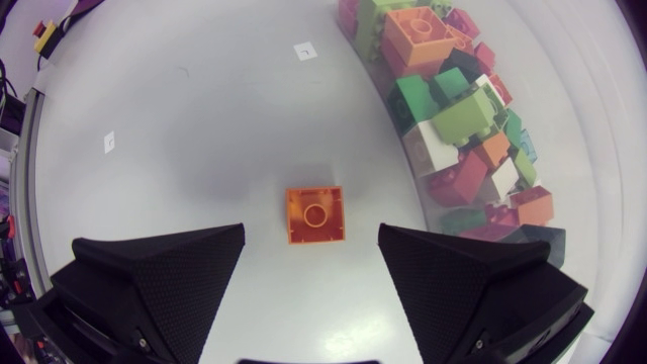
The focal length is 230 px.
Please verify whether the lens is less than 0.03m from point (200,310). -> no
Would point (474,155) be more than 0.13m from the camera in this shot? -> no
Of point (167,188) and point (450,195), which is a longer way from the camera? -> point (167,188)
